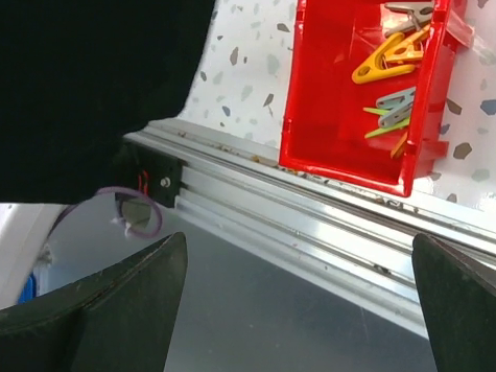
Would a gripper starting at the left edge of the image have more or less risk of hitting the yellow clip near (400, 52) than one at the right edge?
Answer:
less
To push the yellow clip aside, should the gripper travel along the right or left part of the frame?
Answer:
right
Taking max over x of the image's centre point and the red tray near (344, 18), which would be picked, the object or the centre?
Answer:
the object
